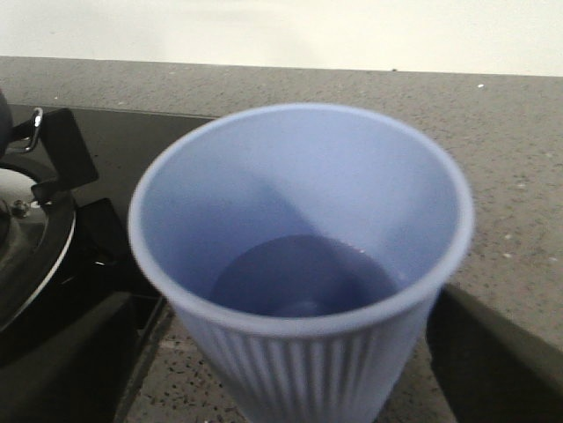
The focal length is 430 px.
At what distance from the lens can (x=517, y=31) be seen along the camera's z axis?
34.2 centimetres

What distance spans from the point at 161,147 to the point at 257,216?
18.8 centimetres

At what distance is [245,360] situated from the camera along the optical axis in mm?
87

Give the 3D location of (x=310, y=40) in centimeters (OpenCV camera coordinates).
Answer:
(2.2, -14.3, 38.2)

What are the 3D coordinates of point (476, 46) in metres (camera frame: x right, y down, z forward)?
(0.158, -0.129, 0.359)

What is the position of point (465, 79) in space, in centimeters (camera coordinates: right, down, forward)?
(14.7, -10.0, 35.3)

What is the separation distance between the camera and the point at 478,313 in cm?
8.8

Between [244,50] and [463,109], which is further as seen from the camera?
[244,50]

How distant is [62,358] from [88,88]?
14.30 inches

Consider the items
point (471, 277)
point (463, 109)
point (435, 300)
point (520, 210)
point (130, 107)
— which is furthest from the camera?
point (130, 107)

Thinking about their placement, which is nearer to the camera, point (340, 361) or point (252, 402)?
point (340, 361)

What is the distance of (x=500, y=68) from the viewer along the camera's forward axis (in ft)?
1.203

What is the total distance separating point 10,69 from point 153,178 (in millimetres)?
419

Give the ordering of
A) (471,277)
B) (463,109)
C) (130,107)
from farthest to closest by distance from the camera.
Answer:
(130,107) → (463,109) → (471,277)

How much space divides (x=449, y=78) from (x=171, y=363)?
0.992 feet

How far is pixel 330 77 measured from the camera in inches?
14.64

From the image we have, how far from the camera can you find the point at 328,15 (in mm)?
363

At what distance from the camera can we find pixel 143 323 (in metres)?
0.200

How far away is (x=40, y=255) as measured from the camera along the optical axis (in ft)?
0.737

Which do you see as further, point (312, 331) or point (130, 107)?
point (130, 107)

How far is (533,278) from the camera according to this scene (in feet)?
0.688

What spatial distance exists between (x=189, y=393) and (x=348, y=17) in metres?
0.310

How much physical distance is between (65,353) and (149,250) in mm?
30
